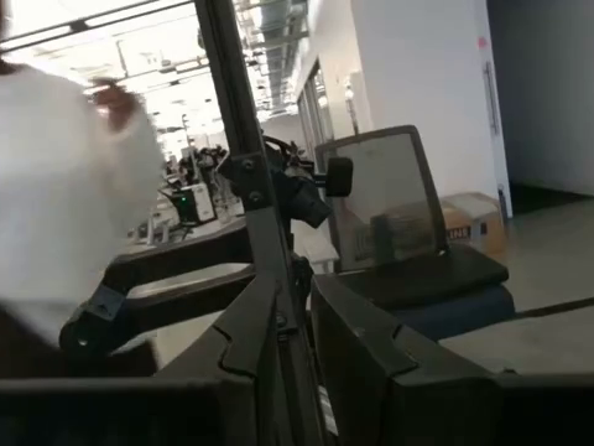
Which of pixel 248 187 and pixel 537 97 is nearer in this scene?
pixel 248 187

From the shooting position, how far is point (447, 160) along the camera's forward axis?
3492 mm

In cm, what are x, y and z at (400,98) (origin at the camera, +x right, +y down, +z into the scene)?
(84.0, -102.2, 338.3)

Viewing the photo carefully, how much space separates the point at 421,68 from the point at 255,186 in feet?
11.433

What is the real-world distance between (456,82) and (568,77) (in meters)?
1.094

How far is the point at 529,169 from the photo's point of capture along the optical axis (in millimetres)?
4364

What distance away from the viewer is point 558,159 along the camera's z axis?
157.13 inches

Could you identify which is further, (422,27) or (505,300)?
(422,27)

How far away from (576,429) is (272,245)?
0.747 feet

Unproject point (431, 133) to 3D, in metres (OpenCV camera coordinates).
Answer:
(1.107, -0.747, 3.446)

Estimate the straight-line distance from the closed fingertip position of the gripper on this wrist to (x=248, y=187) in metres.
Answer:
0.155

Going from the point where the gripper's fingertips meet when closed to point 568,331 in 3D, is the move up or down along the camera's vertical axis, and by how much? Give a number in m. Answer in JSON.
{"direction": "down", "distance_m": 0.492}

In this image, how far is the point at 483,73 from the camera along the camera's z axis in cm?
338.8

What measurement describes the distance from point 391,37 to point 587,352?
2.561 m

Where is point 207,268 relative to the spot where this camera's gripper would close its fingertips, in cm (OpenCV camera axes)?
(-7.7, 1.9, 22.5)

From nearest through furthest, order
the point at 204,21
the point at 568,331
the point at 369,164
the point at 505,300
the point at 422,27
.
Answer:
the point at 204,21 → the point at 505,300 → the point at 369,164 → the point at 568,331 → the point at 422,27

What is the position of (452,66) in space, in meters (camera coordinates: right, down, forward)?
(1.251, -1.270, 3.362)

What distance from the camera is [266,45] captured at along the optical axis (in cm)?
485.5

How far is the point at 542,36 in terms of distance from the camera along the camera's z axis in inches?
148.53

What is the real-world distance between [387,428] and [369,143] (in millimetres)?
1550

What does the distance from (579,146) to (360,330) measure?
4.484 meters

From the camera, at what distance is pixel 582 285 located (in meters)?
2.361

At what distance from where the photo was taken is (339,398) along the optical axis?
8.6 cm

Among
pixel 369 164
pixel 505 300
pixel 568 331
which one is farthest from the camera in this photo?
pixel 568 331

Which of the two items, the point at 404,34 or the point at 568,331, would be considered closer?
the point at 568,331

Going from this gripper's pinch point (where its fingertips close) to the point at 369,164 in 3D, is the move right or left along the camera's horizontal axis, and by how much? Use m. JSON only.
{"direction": "right", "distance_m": 0.268}

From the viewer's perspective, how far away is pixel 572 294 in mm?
2299
